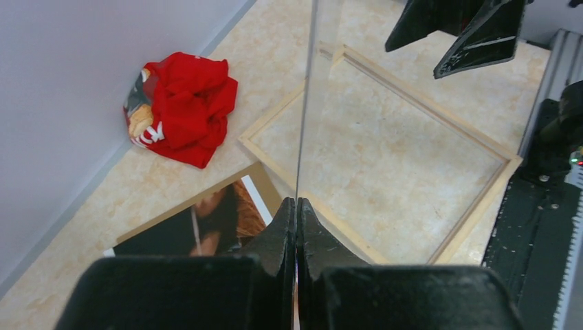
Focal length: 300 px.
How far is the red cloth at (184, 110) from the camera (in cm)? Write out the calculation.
True size ~ 22.3 cm
Edges: (177, 160), (194, 55)
Size in the image = sqrt((194 - 177)**2 + (160 - 55)**2) = 106 px
Distance = focal length * true size / size in the image = 300 * 22.3 / 106 = 63.1 cm
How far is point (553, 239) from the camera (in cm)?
50.3
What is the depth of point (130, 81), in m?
0.607
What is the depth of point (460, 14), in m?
0.346
